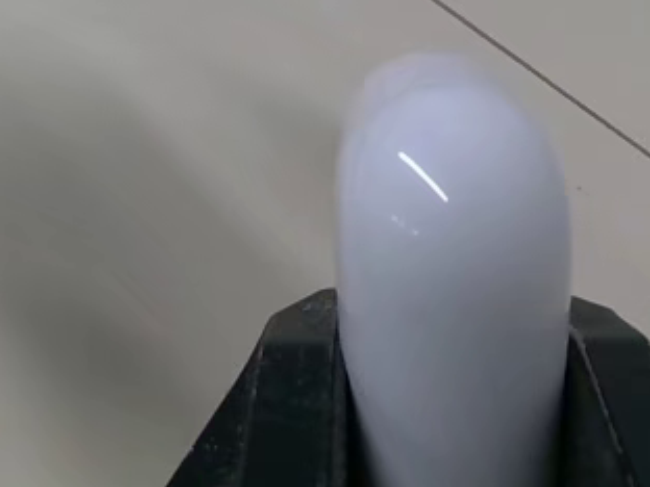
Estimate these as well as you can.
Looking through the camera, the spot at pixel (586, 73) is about 249 millimeters away.
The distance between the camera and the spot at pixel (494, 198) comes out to 64 millimeters.
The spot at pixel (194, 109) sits 263 millimeters from the camera.
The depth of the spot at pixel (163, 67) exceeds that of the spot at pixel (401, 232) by 215 millimeters.
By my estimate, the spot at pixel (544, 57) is 257 millimeters from the camera.
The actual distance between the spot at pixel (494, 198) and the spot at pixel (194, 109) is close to 210 millimeters.
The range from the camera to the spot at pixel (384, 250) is 66 millimeters.
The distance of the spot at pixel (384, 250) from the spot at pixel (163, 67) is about 230 millimeters.
